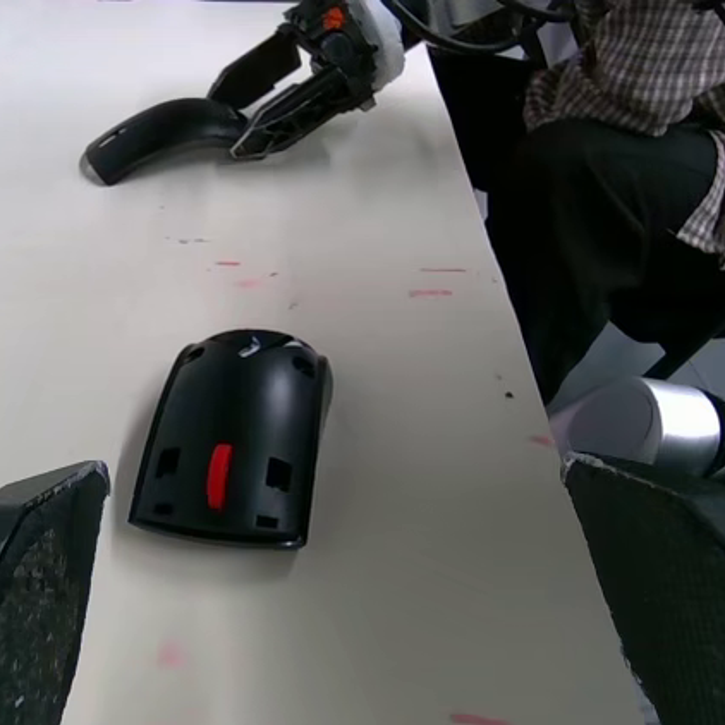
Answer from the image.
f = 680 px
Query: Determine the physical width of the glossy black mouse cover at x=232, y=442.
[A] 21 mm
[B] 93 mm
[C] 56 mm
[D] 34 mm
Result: [C]
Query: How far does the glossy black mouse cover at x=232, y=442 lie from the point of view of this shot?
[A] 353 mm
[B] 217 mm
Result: [B]
